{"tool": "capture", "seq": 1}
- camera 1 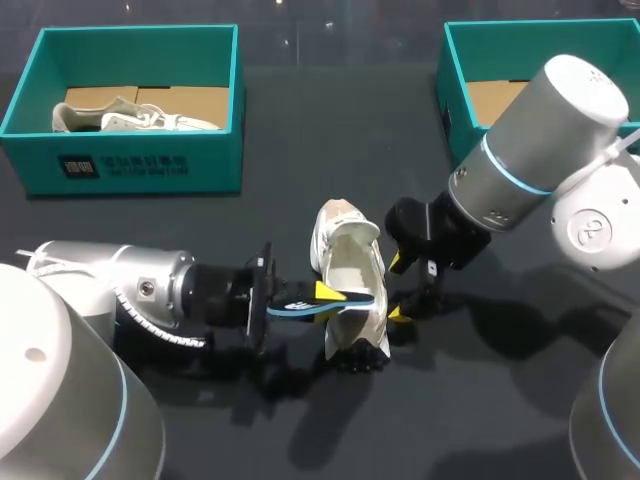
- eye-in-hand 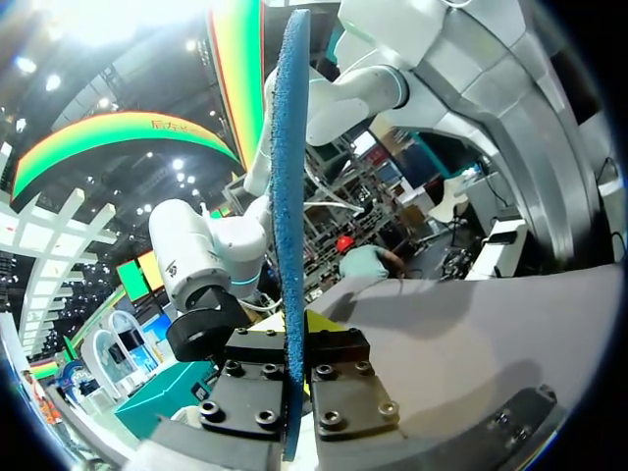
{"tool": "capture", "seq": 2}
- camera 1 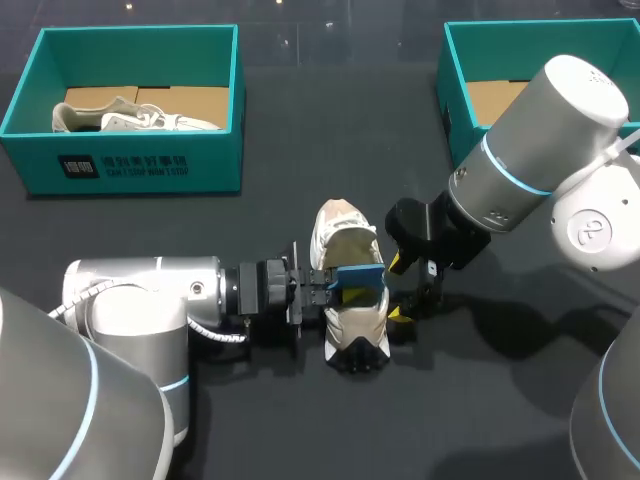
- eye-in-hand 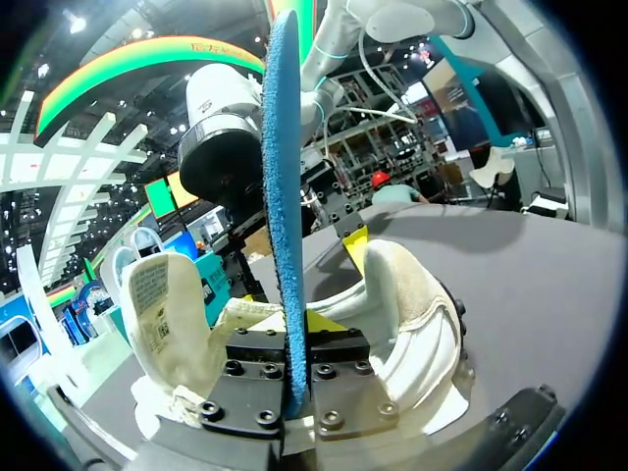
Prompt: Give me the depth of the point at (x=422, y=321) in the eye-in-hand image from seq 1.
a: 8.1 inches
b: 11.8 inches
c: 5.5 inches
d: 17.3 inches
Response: b

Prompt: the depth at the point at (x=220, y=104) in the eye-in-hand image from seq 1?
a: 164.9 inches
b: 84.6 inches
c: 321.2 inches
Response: a

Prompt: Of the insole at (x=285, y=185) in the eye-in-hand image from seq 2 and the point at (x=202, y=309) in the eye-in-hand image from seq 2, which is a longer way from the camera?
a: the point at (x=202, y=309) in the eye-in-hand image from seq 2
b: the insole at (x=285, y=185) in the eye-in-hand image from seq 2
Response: a

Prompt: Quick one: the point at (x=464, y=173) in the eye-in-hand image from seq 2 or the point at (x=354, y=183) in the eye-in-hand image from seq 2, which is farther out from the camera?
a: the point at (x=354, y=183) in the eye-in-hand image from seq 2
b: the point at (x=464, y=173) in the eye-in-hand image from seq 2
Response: b

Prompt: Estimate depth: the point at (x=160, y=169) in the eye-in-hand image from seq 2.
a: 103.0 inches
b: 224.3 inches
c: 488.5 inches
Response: b

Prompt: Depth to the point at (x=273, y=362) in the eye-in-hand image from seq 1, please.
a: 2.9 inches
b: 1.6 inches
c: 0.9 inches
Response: a

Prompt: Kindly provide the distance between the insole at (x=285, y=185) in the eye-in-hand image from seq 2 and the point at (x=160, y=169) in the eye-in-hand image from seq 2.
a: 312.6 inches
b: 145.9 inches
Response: a

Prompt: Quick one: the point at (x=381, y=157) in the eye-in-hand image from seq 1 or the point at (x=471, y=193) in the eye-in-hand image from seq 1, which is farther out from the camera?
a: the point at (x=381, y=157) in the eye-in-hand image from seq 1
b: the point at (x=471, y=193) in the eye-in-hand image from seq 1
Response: a

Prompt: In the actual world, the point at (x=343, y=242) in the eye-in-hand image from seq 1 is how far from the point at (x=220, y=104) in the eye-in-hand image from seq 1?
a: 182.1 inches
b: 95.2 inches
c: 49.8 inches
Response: a

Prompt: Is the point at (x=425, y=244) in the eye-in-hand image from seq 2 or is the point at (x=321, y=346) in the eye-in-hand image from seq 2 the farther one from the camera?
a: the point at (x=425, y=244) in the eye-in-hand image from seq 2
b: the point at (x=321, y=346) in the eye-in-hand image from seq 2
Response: a

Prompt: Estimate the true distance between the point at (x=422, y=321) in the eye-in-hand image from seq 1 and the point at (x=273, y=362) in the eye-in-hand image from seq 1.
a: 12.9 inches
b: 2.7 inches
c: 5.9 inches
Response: a

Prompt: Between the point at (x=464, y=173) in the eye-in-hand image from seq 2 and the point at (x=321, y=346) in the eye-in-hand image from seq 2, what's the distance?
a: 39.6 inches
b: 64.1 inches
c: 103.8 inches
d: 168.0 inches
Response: d

